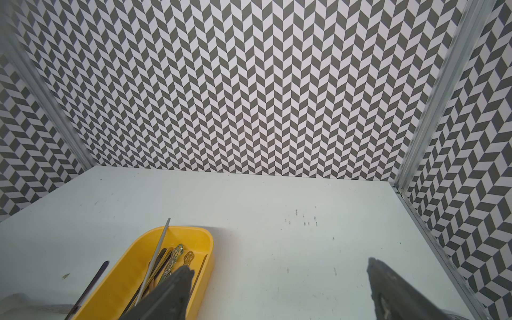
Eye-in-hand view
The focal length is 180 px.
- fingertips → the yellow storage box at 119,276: 39 cm
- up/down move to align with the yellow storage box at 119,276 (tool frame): down 23 cm
